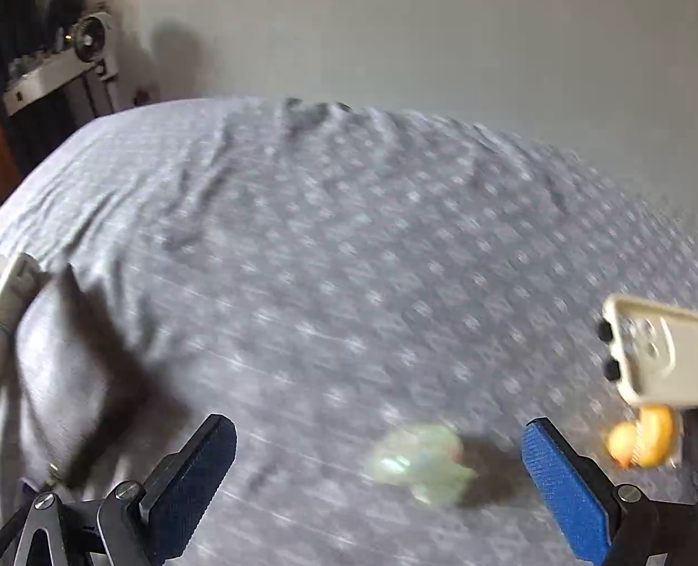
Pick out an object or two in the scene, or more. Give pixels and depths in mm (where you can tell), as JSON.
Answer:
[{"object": "green toy", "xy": [422, 466], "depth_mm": 159}, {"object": "phone", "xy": [679, 357]}]

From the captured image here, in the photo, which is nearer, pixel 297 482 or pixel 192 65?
pixel 297 482

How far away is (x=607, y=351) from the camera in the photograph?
0.193m

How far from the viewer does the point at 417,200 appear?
0.290 metres

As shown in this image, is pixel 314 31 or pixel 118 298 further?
pixel 314 31

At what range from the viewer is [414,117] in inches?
15.32

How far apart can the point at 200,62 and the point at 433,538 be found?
140.8 centimetres

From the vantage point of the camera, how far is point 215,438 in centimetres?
9.1

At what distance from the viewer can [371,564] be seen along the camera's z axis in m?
0.130

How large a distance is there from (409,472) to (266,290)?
0.502ft

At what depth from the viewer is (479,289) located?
23.0 cm

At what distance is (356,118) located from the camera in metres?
0.390

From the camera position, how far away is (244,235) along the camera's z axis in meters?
0.277

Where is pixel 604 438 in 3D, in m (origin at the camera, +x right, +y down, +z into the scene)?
(0.163, 0.097, 0.158)

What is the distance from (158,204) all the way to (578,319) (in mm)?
407

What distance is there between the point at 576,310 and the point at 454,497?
0.163m

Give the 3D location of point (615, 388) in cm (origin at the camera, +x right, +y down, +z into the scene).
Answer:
(18.3, 7.0, 17.6)

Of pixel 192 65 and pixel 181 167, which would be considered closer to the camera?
pixel 181 167
